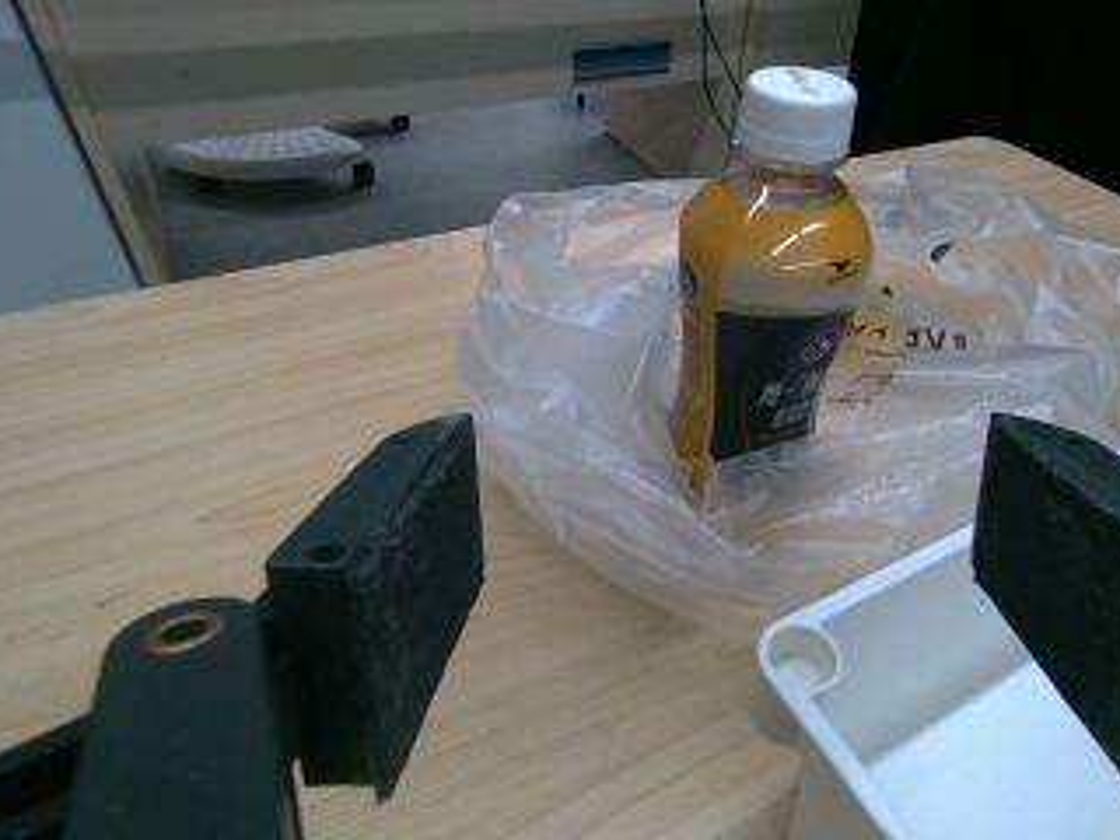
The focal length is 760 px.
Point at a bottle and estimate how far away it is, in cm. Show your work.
Position in the image: (771, 236)
Endpoints: (682, 277), (867, 284)
Apparent span = sqrt((867 - 682)^2 + (284 - 277)^2) = 185 px
Actual span: about 5.3 cm
Depth = focal length * actual span / apparent span = 760 * 5.3 / 185 = 21.8 cm
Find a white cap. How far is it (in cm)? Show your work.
Position in the image: (796, 110)
Endpoints: (743, 106), (850, 124)
Apparent span = sqrt((850 - 743)^2 + (124 - 106)^2) = 109 px
Actual span: about 2.8 cm
Depth = focal length * actual span / apparent span = 760 * 2.8 / 109 = 19.5 cm
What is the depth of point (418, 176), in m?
1.831
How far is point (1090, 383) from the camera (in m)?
0.223
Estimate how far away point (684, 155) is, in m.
1.820
